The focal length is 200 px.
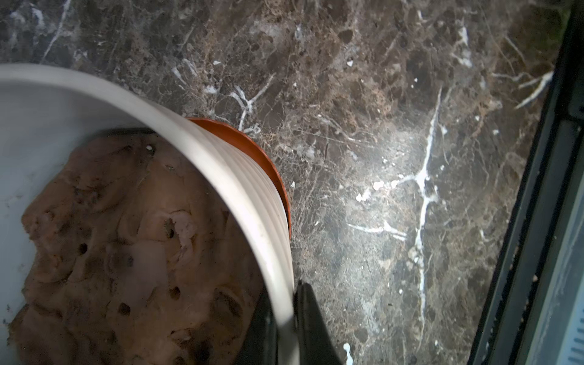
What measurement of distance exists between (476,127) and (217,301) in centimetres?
31.5

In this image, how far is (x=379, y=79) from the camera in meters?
0.240

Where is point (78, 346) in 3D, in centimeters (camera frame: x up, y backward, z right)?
(-10.2, -13.1, -13.3)

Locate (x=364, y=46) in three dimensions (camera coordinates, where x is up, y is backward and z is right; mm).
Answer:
(144, -240, 92)

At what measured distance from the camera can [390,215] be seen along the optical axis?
243 mm

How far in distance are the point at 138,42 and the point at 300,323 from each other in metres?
0.321

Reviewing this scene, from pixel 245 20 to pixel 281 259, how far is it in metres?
0.266

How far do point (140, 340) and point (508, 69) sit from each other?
425 millimetres

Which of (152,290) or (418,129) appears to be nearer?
(152,290)

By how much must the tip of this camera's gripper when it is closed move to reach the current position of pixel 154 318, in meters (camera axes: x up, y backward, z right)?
(-0.035, -0.037, -0.086)

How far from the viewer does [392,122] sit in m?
0.241

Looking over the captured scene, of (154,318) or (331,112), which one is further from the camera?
(331,112)

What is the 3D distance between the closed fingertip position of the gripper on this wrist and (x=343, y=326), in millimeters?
203

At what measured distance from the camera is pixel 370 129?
0.792ft

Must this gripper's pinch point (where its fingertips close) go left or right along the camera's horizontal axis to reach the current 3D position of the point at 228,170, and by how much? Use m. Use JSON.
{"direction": "left", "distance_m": 0.020}

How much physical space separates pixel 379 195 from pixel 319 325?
0.202 metres

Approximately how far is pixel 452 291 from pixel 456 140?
0.169 metres

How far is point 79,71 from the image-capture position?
24.6 centimetres

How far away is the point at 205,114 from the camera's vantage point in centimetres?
24.5

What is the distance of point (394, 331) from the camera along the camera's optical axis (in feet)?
0.804

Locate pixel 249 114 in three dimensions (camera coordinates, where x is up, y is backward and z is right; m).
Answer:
(0.070, -0.244, -0.045)

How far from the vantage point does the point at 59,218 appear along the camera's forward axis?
13.4 centimetres

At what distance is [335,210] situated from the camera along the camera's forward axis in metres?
0.244

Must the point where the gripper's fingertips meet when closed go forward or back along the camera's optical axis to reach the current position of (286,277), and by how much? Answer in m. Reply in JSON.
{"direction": "back", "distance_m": 0.020}

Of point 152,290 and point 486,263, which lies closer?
point 152,290
